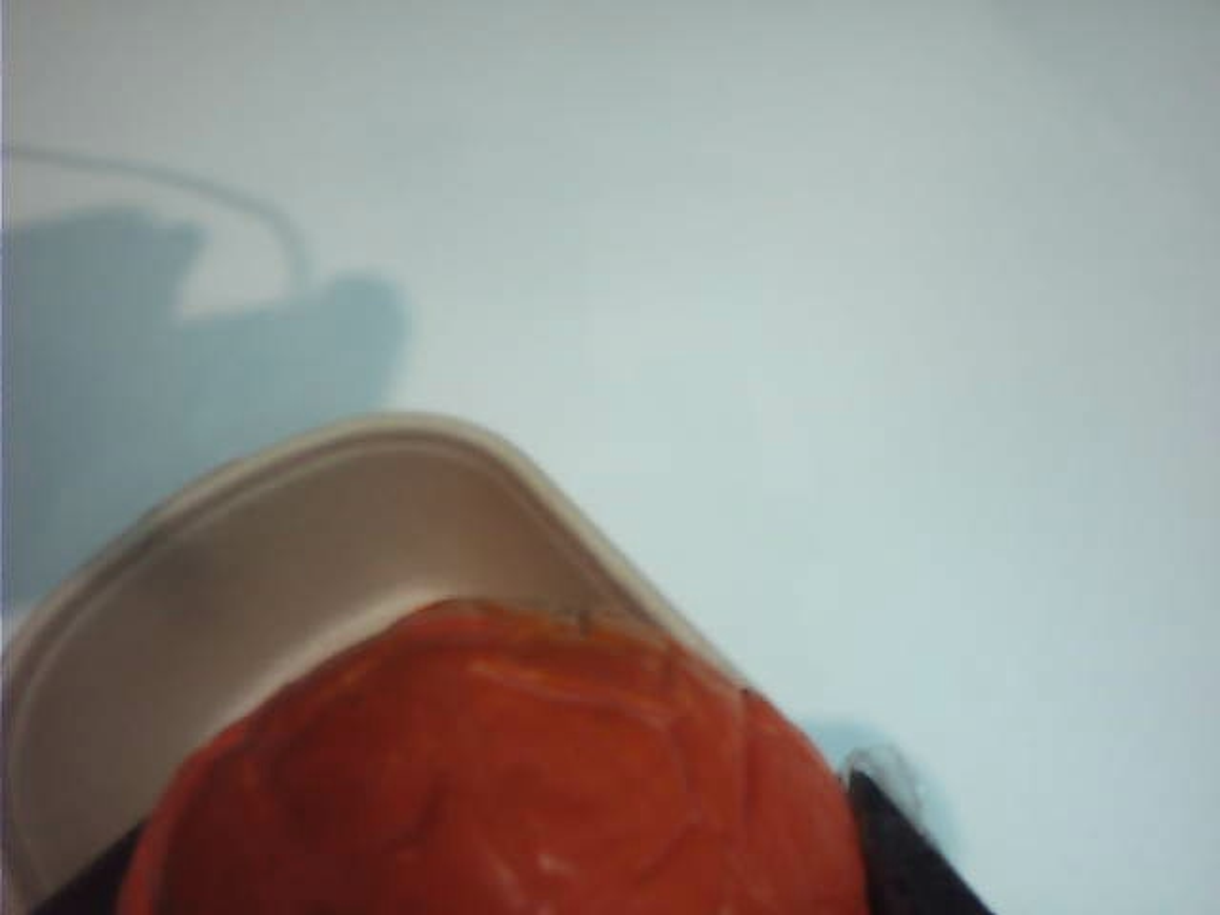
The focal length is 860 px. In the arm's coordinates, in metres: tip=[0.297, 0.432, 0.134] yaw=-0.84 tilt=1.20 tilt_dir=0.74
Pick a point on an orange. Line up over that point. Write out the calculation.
Orange: at (494, 782)
Going straight down, the gripper lands at: (539, 792)
Offset right in the image ≈ 0.000 m
Offset up in the image ≈ -0.008 m
Image right, in the arm's axes = (cos(yaw), sin(yaw)) = (cos(-0.84), sin(-0.84)) = (0.667, -0.745)
Image up, in the arm's axes = (-sin(yaw), cos(yaw)) = (0.745, 0.667)
Move = offset right × image right + offset up × image up = 0.000 × (0.667, -0.745) + (-0.008) × (0.745, 0.667) = (-0.006, -0.005) m
Goal = tip + move = (0.297, 0.432) + (-0.006, -0.005) = (0.291, 0.427) m
Length of the move = √((-0.006)² + (-0.005)²) = 0.008 m
Lined up to begin with (within 0.02 m)? 0.008 < 0.02, so yes
